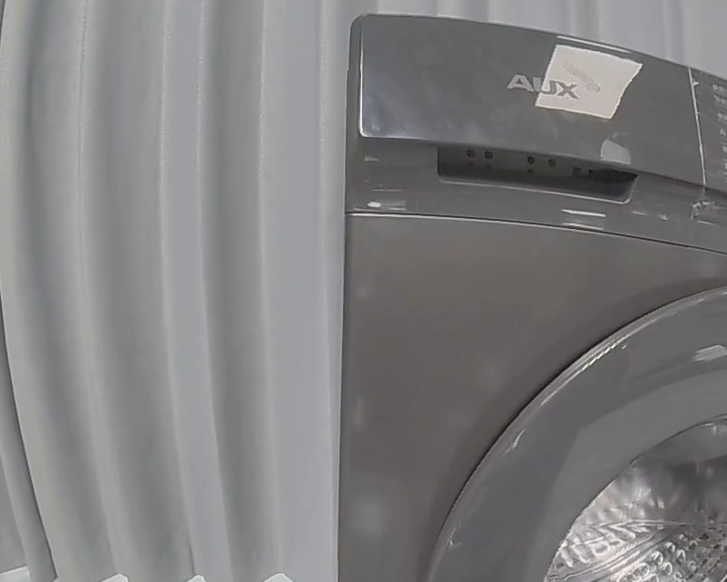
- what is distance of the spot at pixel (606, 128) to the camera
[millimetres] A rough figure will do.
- about 268 mm
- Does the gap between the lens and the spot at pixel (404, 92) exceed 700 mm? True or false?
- false
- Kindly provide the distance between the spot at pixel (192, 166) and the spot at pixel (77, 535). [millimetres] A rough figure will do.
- about 766 mm
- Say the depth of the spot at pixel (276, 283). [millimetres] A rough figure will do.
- about 819 mm
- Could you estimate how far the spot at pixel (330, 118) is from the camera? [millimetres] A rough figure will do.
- about 774 mm
